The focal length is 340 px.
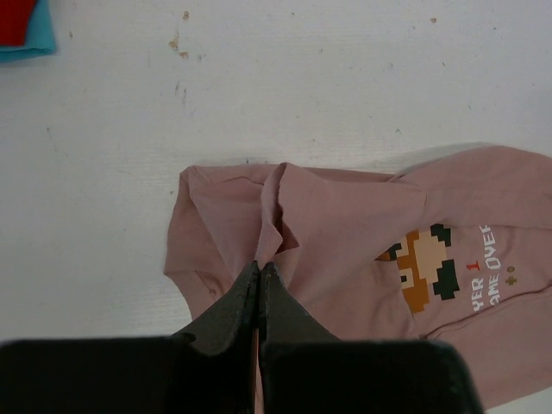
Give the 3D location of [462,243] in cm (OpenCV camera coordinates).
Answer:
(19.3, 3.6, 35.6)

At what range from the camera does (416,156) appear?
1.152 feet

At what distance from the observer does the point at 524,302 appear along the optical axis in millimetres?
368

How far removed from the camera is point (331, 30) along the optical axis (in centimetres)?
34.0

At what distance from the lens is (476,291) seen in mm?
359

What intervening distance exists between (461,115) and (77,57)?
38.8cm

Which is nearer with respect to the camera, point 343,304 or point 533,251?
point 343,304

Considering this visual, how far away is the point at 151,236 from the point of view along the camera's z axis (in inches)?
12.50

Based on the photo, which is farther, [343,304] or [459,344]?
[459,344]

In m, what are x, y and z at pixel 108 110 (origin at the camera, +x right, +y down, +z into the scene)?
(-0.163, -0.093, 0.312)

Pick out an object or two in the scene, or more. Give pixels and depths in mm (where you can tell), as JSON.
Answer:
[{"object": "teal tee", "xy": [26, 45], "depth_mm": 285}, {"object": "red tee", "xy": [15, 17]}]

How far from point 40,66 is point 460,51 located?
41.9 cm

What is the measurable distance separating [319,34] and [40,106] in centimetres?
27.4

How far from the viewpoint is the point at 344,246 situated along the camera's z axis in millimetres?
266

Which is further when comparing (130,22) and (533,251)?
(533,251)

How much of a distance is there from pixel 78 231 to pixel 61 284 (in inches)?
2.00

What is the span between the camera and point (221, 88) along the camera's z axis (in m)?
0.326

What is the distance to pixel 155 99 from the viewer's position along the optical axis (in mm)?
318
